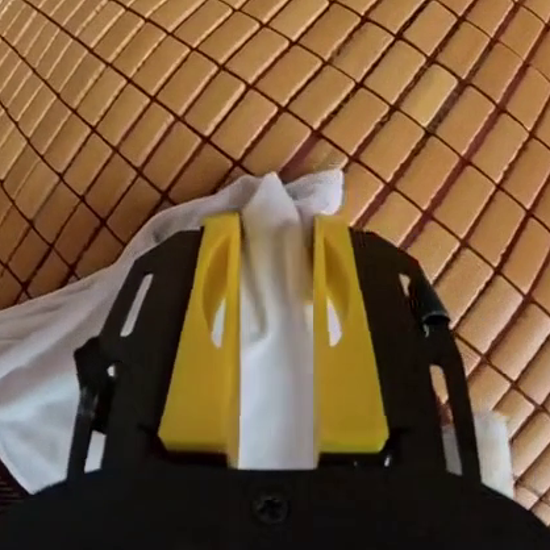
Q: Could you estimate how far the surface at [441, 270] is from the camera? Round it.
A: 19 cm
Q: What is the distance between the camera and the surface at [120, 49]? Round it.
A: 22 cm
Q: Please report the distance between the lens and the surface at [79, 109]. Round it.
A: 22 cm
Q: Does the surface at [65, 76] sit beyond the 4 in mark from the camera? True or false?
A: true
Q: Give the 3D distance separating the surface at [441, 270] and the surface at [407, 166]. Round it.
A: 6 cm
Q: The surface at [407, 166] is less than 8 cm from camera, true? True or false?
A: false
